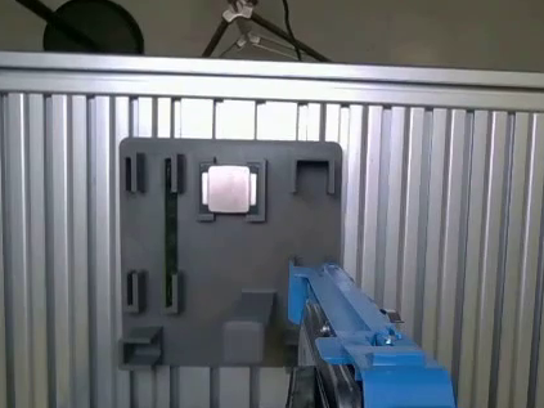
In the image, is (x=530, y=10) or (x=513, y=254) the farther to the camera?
(x=530, y=10)

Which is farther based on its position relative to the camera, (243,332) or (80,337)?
(80,337)

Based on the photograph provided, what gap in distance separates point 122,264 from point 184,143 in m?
0.13

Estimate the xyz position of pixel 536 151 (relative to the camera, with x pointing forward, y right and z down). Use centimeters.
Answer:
(48.0, 25.8, -5.2)

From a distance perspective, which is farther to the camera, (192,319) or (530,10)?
(530,10)

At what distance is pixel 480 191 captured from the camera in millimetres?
482

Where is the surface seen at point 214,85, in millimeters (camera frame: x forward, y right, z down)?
(492, -54, -111)

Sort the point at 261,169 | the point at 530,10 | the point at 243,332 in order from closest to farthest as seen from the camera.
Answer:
the point at 243,332, the point at 261,169, the point at 530,10

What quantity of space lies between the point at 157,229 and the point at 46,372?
0.581 ft

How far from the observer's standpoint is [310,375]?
144 millimetres

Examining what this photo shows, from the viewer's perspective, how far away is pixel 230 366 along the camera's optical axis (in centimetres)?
49.0

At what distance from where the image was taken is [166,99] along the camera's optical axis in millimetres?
495

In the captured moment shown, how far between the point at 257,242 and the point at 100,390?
21.1cm

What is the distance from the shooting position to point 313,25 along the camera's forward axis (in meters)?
1.33

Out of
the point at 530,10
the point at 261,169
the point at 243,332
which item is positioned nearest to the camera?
the point at 243,332

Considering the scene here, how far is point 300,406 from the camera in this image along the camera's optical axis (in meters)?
0.12

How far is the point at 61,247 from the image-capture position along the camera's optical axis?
0.50 metres

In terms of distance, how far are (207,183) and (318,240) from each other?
4.52 inches

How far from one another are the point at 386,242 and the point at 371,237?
0.052 feet

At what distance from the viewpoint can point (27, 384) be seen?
497mm

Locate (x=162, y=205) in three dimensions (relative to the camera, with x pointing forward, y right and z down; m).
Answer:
(0.480, -0.100, 0.002)

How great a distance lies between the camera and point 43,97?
0.50 m

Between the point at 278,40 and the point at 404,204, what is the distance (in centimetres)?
87.5
